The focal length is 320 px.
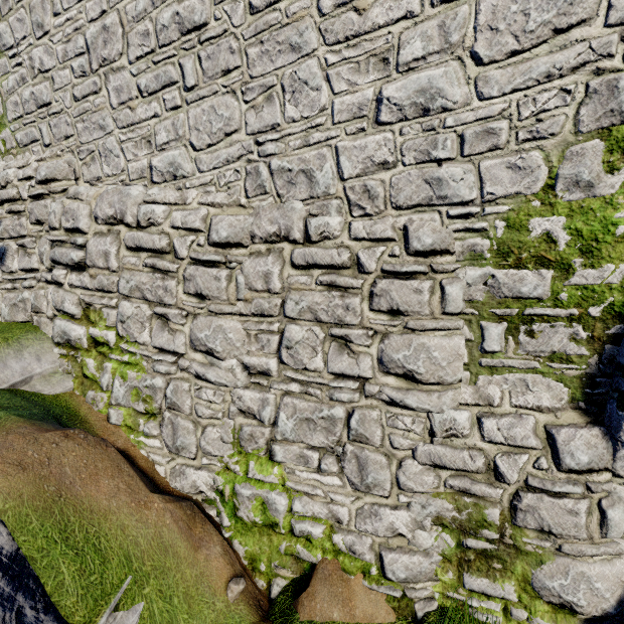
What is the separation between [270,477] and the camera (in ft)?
14.2

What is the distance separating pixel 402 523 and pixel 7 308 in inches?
307

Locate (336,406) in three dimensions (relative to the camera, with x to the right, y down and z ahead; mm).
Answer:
(301, 1155, 3946)

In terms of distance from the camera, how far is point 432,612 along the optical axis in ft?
12.3

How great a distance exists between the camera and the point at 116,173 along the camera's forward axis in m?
5.24

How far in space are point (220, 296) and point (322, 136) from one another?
2.34 meters

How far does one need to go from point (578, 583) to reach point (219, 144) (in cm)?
641

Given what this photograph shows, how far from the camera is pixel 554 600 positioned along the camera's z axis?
3349mm

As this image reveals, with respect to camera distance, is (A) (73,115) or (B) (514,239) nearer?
(B) (514,239)

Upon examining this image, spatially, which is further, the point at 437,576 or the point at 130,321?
the point at 130,321

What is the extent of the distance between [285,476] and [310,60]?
16.5 feet

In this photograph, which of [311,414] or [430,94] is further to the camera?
[311,414]

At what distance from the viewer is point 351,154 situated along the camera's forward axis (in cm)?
361

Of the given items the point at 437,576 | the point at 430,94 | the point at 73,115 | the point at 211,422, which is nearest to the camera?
the point at 430,94

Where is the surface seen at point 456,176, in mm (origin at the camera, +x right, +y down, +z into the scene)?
(1450, -1359, 3242)

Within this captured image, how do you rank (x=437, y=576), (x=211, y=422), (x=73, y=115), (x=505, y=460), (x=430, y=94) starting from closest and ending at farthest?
(x=430, y=94)
(x=505, y=460)
(x=437, y=576)
(x=211, y=422)
(x=73, y=115)

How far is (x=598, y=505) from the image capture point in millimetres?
3173

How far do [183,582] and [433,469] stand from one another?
3.21 meters

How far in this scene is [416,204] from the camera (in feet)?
11.4

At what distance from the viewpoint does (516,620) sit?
3.52m

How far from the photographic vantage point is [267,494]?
4325mm

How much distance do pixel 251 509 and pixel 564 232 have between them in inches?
192

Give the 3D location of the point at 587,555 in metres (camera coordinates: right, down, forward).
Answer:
(2.75, 2.43, 3.23)
